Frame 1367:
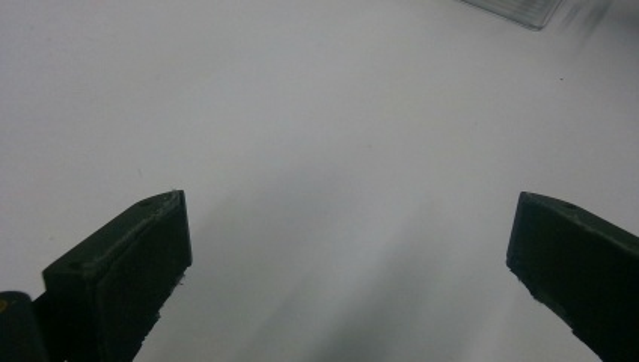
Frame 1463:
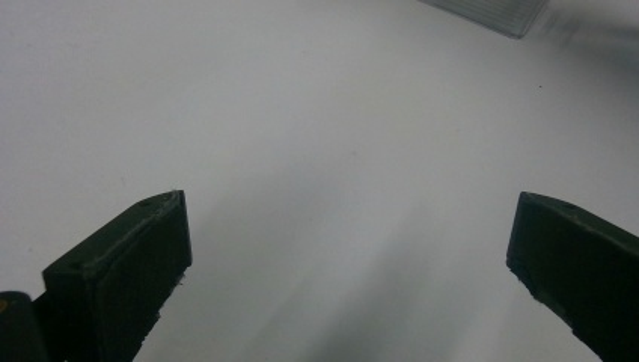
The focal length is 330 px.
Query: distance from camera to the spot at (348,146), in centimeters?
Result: 19.8 centimeters.
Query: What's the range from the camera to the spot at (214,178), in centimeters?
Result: 17.7 centimeters.
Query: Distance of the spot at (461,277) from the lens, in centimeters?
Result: 15.5 centimeters.
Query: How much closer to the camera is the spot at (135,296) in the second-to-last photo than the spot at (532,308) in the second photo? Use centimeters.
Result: 8.6 centimeters.
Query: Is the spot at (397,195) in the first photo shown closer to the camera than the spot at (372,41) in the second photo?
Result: Yes.
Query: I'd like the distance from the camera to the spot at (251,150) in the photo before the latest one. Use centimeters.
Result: 18.7 centimeters.
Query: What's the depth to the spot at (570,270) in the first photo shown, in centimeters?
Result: 7.3 centimeters.
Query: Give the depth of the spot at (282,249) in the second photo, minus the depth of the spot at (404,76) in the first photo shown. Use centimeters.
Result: -7.7 centimeters.
